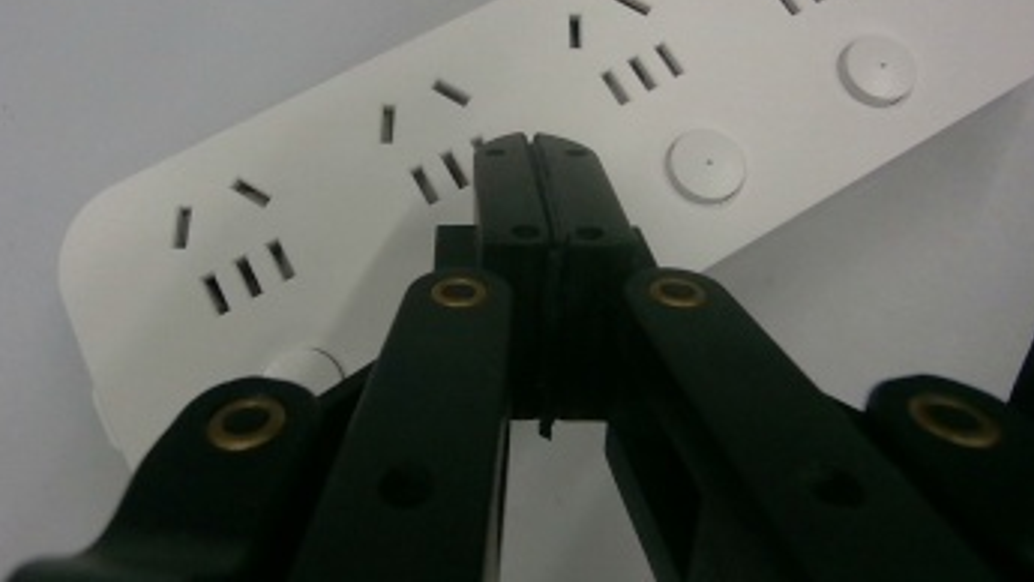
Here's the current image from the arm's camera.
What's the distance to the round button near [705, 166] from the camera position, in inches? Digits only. 4.8
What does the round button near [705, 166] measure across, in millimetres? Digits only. 15
